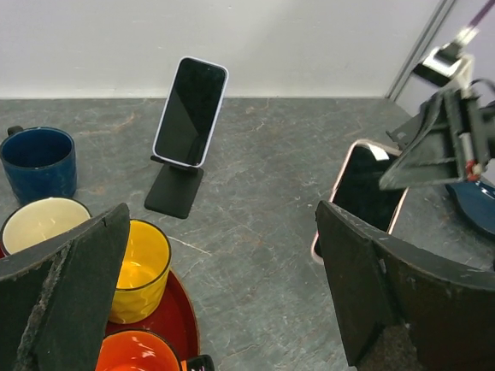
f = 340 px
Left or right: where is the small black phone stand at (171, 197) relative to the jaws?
left
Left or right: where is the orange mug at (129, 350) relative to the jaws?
left
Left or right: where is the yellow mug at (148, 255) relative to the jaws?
left
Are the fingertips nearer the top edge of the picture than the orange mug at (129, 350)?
yes
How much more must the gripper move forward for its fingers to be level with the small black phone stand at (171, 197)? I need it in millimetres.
~218 millimetres
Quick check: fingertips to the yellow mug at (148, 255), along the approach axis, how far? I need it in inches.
~3.8 inches
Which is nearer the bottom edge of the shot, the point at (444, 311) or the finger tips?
the point at (444, 311)
